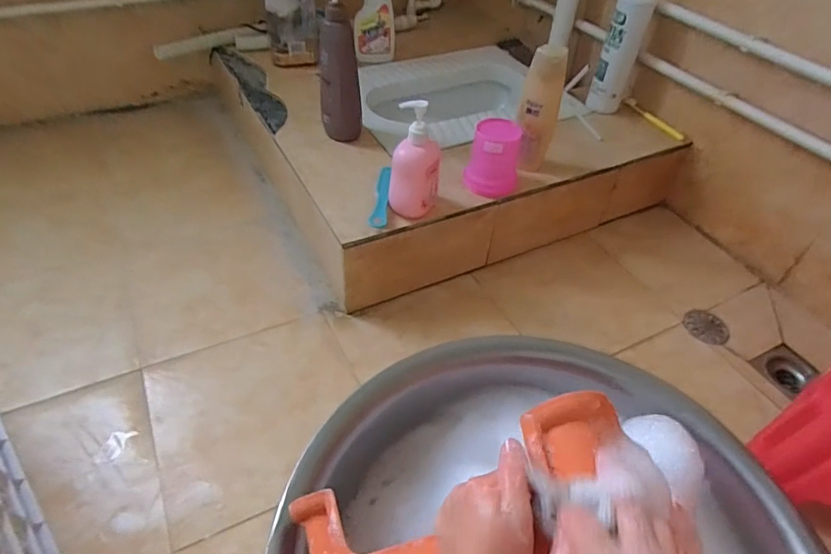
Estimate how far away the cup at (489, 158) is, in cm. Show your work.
Edges: (492, 117), (492, 198)
Actual span ~ 14.1 cm
Span in pixels = 198 - 117 = 81 px
Focal length ~ 490 px
Depth = focal length * actual span / span in pixels = 490 * 14.1 / 81 = 85.3 cm
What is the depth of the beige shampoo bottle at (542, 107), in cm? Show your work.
Edges: (553, 45), (526, 170)
Actual span ~ 22.5 cm
Span in pixels = sqrt((553 - 526)**2 + (170 - 45)**2) = 128 px
Depth = focal length * actual span / span in pixels = 490 * 22.5 / 128 = 86.1 cm
